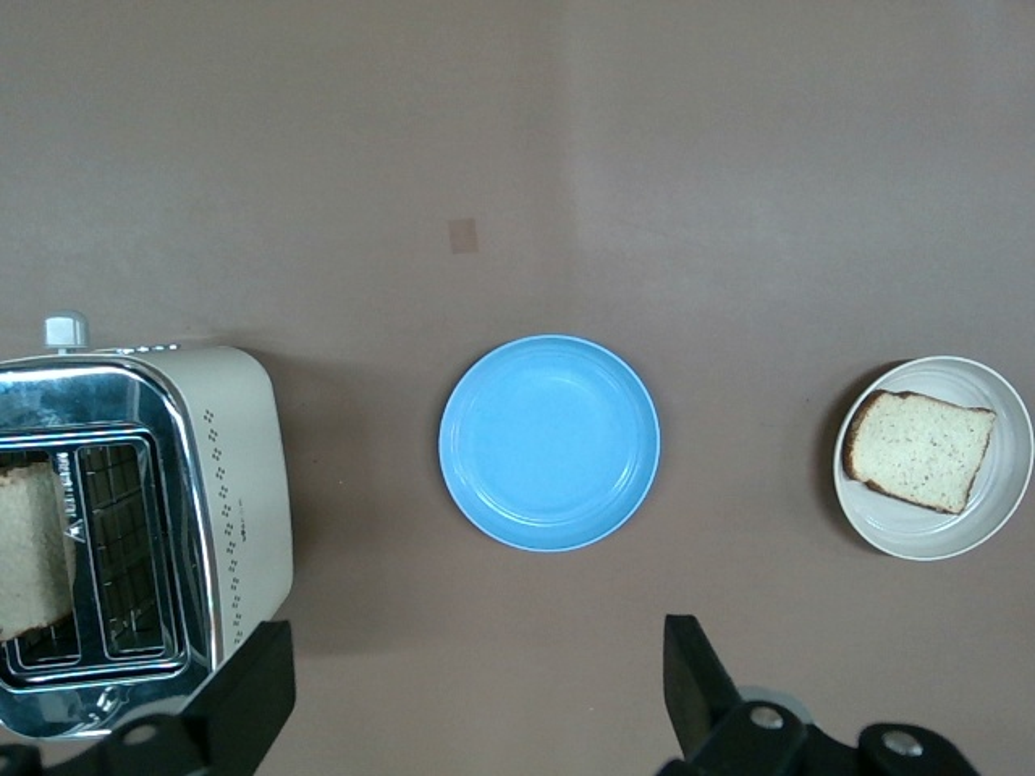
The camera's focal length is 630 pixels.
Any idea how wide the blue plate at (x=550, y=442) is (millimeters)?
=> approximately 201 millimeters
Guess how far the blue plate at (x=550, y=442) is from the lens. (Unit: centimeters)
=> approximately 58.0 centimeters
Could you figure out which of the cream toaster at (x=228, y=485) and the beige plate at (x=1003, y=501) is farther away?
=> the beige plate
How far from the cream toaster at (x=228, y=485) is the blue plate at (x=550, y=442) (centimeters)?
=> approximately 27.3 centimeters
